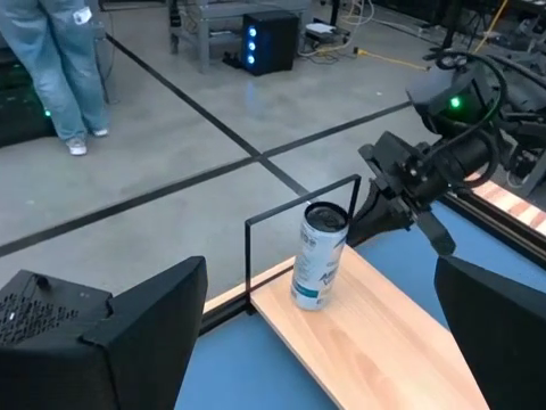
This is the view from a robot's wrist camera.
> side-to-side offset of the white canned beverage from fingertips
Options: right 0.03 meters | left 0.03 meters
right 0.03 meters
